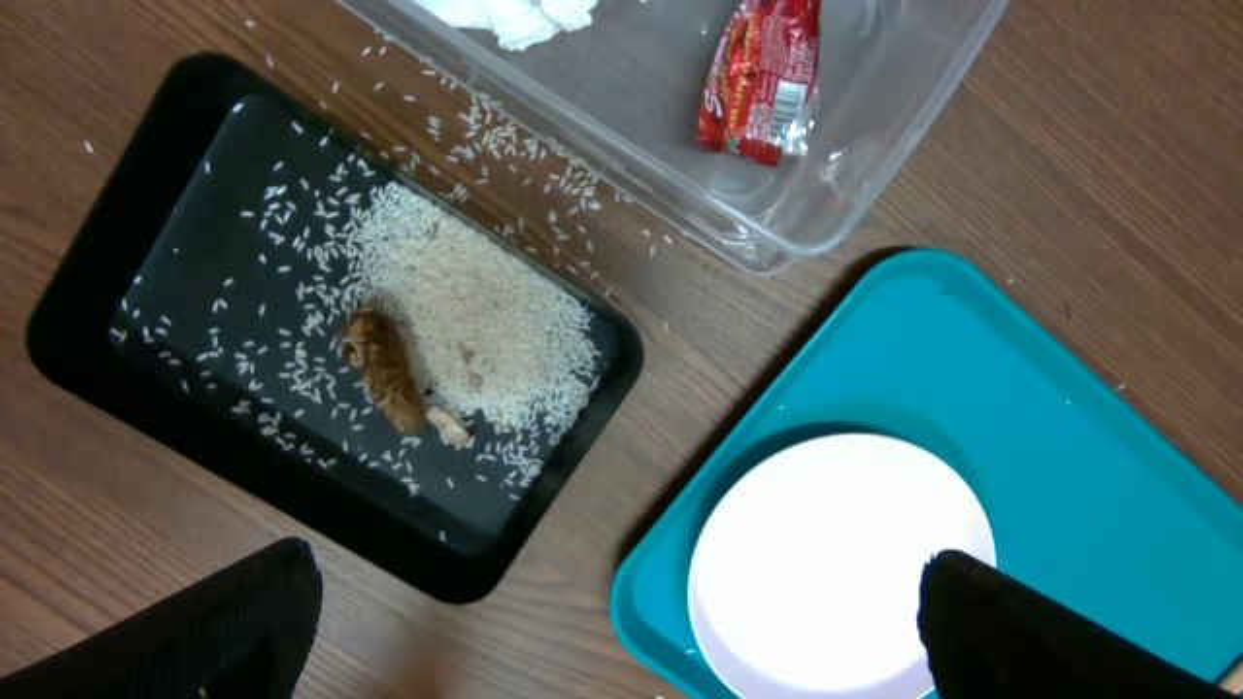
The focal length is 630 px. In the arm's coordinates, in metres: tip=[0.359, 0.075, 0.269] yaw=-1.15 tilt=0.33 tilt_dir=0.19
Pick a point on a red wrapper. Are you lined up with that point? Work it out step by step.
Red wrapper: pixel (762, 78)
Going straight down, the gripper lands at: (587, 348)
Offset right in the image ≈ 0.088 m
Offset up in the image ≈ 0.143 m
Image right, in the arm's axes = (cos(yaw), sin(yaw)) = (cos(-1.15), sin(-1.15)) = (0.408, -0.913)
Image up, in the arm's axes = (-sin(yaw), cos(yaw)) = (0.913, 0.408)
Move = offset right * image right + offset up * image up = 0.088 * (0.408, -0.913) + 0.143 * (0.913, 0.408) = (0.166, -0.022) m
Target = tip + move = (0.359, 0.075) + (0.166, -0.022) = (0.525, 0.053) m
Length of the move = sqrt(0.166^2 + (-0.022)^2) = 0.167 m
Lined up (within 0.02 m)? 0.167 >= 0.02, so no
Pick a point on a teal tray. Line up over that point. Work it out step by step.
Teal tray: pixel (929, 367)
Going straight down, the gripper lands at: (587, 348)
Offset right in the image ≈ 0.205 m
Offset up in the image ≈ -0.012 m
Image right, in the arm's axes = (cos(yaw), sin(yaw)) = (cos(-1.15), sin(-1.15)) = (0.408, -0.913)
Image up, in the arm's axes = (-sin(yaw), cos(yaw)) = (0.913, 0.408)
Move = offset right * image right + offset up * image up = 0.205 * (0.408, -0.913) + (-0.012) * (0.913, 0.408) = (0.073, -0.192) m
Target = tip + move = (0.359, 0.075) + (0.073, -0.192) = (0.432, -0.117) m
Length of the move = sqrt(0.073^2 + (-0.192)^2) = 0.205 m
Already lined up (within 0.02 m)? 0.205 >= 0.02, so no
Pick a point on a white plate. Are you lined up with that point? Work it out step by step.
White plate: pixel (826, 531)
Going straight down, the gripper lands at: (587, 348)
Offset right in the image ≈ 0.147 m
Offset up in the image ≈ -0.113 m
Image right, in the arm's axes = (cos(yaw), sin(yaw)) = (cos(-1.15), sin(-1.15)) = (0.408, -0.913)
Image up, in the arm's axes = (-sin(yaw), cos(yaw)) = (0.913, 0.408)
Move = offset right * image right + offset up * image up = 0.147 * (0.408, -0.913) + (-0.113) * (0.913, 0.408) = (-0.043, -0.180) m
Target = tip + move = (0.359, 0.075) + (-0.043, -0.180) = (0.316, -0.105) m
Length of the move = sqrt((-0.043)^2 + (-0.180)^2) = 0.185 m
Lined up (within 0.02 m)? 0.185 >= 0.02, so no
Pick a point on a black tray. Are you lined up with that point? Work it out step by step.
Black tray: pixel (166, 241)
Going straight down, the gripper lands at: (587, 348)
Offset right in the image ≈ -0.229 m
Offset up in the image ≈ 0.059 m
Image right, in the arm's axes = (cos(yaw), sin(yaw)) = (cos(-1.15), sin(-1.15)) = (0.408, -0.913)
Image up, in the arm's axes = (-sin(yaw), cos(yaw)) = (0.913, 0.408)
Move = offset right * image right + offset up * image up = -0.229 * (0.408, -0.913) + 0.059 * (0.913, 0.408) = (-0.040, 0.233) m
Target = tip + move = (0.359, 0.075) + (-0.040, 0.233) = (0.319, 0.308) m
Length of the move = sqrt((-0.040)^2 + 0.233^2) = 0.236 m
Lined up (within 0.02 m)? 0.236 >= 0.02, so no
